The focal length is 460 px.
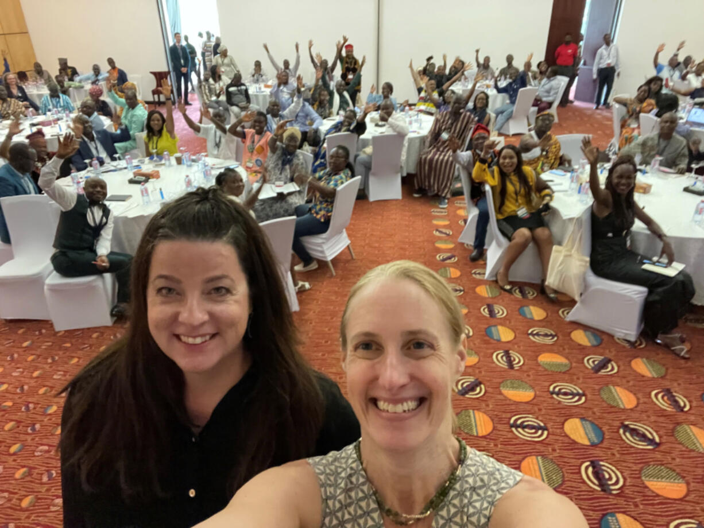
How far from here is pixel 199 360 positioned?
3.65 feet

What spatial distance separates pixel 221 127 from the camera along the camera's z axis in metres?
5.80

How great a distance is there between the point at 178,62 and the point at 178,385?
40.0ft

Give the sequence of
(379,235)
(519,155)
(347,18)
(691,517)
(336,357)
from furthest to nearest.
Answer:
(347,18)
(379,235)
(519,155)
(336,357)
(691,517)

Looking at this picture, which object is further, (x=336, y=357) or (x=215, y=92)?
(x=215, y=92)

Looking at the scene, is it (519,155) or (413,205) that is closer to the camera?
(519,155)

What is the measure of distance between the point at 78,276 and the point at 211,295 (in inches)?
121

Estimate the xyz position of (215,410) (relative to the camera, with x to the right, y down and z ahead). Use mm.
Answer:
(-354, 379, 1198)

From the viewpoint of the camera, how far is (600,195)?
11.4 ft

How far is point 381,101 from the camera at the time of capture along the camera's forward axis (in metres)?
7.68

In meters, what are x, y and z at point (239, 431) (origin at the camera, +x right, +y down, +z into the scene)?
(-0.29, 0.43, 1.20)

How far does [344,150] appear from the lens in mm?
4578

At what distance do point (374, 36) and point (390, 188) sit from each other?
6.83 meters

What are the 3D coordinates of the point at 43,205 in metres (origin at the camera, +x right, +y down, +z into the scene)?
(-2.53, -0.48, 3.80)

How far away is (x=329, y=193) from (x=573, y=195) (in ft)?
7.24

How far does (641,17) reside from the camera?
35.1 ft

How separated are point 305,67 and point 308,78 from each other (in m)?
0.33

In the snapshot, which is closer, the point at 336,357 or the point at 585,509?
the point at 585,509

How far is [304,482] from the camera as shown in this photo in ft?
3.06

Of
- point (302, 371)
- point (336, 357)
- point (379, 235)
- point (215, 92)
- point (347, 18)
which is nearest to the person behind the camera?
point (302, 371)

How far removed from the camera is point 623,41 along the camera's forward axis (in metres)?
11.1

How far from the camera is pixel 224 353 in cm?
114

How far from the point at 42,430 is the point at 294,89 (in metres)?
6.75
